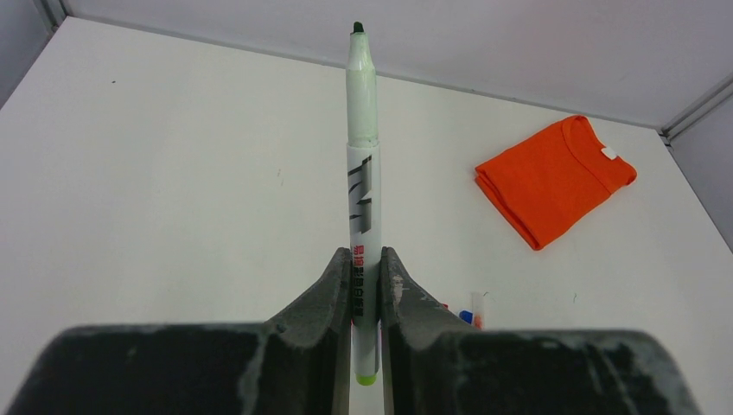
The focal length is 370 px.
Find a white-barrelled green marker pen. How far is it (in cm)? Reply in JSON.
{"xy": [362, 147], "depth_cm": 10.4}
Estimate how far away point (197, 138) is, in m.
0.49
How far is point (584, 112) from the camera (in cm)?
78.1
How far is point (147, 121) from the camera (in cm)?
48.1
